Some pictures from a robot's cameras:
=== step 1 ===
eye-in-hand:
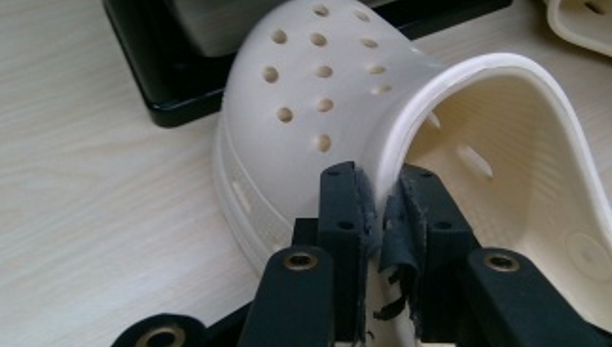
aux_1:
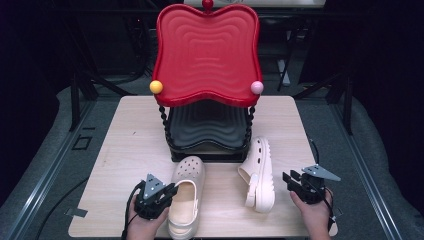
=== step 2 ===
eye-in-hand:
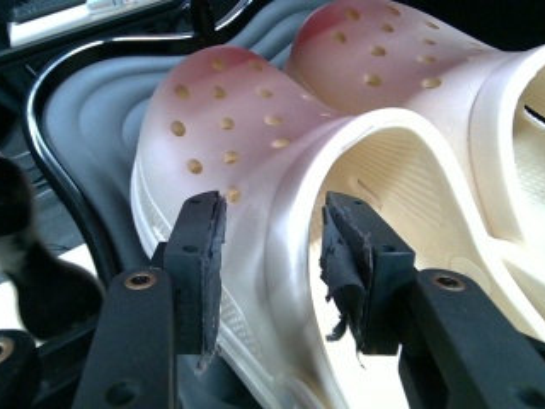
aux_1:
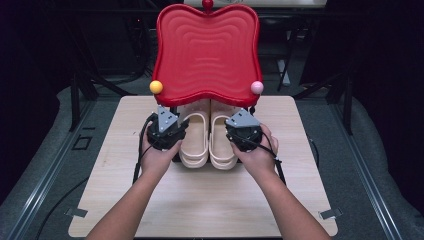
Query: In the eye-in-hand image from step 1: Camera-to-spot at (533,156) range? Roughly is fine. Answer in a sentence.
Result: Along the camera's viewing axis, the spot at (533,156) is 12 cm out.
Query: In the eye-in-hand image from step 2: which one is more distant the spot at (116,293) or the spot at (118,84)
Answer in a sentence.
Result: Looking at the spot at (116,293) and the spot at (118,84), the one further back is the spot at (118,84).
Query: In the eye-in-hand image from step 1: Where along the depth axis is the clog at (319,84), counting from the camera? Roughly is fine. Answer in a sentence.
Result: In camera coordinates, the clog at (319,84) has a depth of 15 cm.
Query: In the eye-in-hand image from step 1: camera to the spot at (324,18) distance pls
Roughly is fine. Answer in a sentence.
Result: From where the picture was taken, the spot at (324,18) is about 18 cm away.
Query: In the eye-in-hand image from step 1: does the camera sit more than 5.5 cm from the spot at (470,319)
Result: Yes
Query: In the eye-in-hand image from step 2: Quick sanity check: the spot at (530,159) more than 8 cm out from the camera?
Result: Yes
